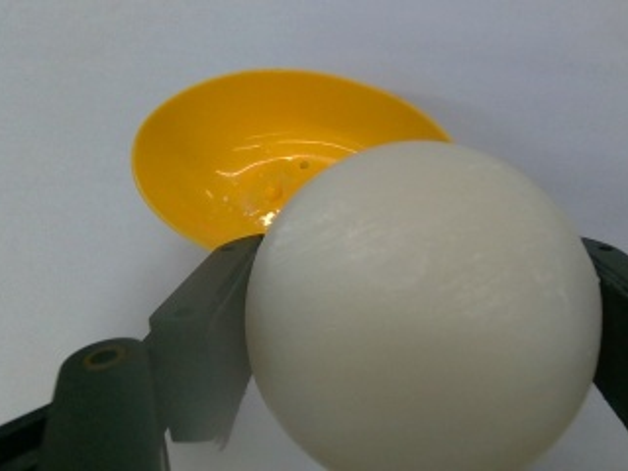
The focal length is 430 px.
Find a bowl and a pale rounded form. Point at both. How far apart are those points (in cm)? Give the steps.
Bowl: at (246, 134), depth ≈ 17.9 cm
Pale rounded form: at (424, 293), depth ≈ 6.8 cm
Gap across the image ≈ 8.0 cm
Depth gap = 17.9 - 6.8 = 11.1 cm
Distance = √(gap across the image² + depth gap²) = √(8.0² + 11.1²) = 13.7 cm
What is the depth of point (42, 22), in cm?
28.0
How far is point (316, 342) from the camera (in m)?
0.070
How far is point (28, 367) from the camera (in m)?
0.198
